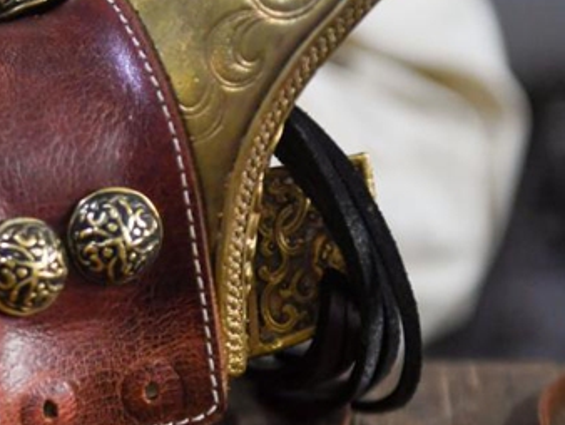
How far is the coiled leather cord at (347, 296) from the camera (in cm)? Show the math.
Edge pixels: (311, 117), (277, 411)
Real size ~ 7.8 cm
Size in pixels = sqrt((311 - 277)**2 + (411 - 117)**2) = 296 px
Focal length ~ 3550 px
Depth = focal length * real size / size in pixels = 3550 * 7.8 / 296 = 93.5 cm
